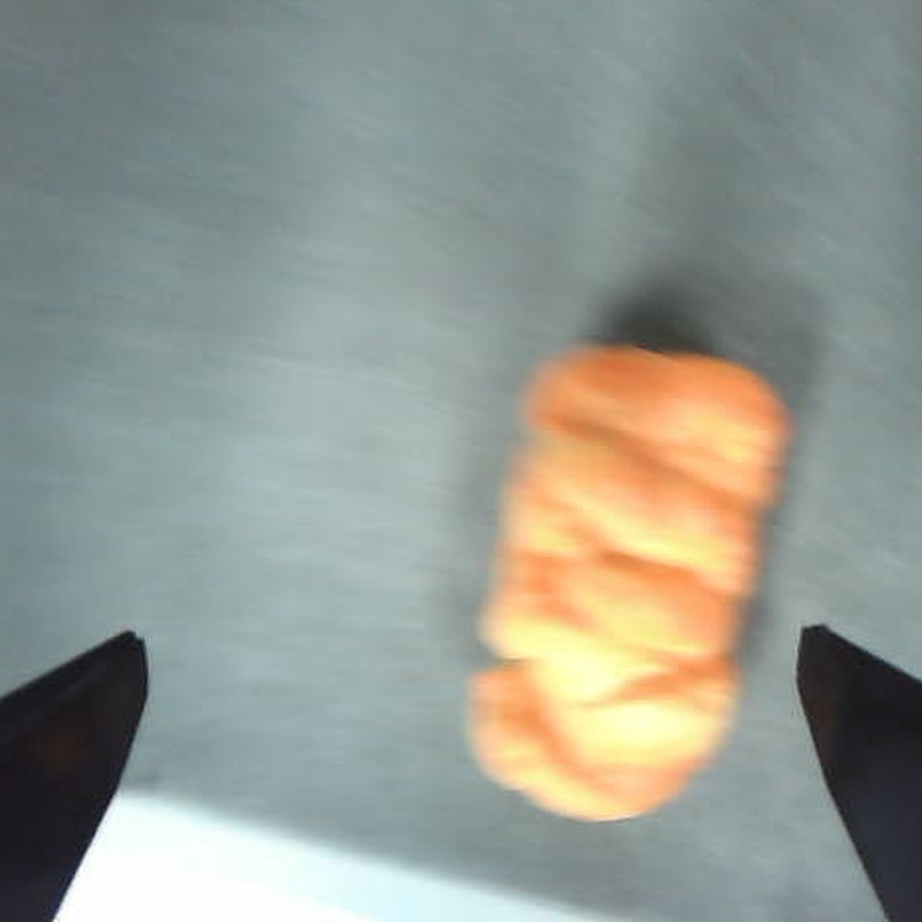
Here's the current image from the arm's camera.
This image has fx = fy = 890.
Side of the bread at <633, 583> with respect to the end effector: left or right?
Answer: right
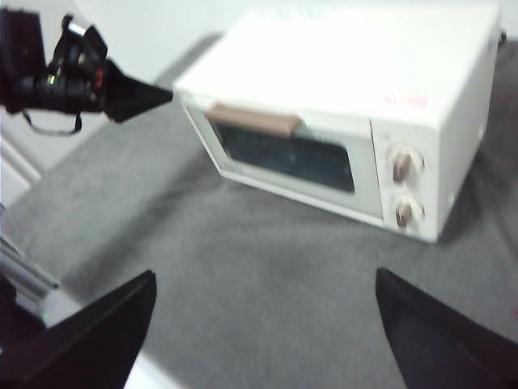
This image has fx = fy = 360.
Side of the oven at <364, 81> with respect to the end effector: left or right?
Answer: right
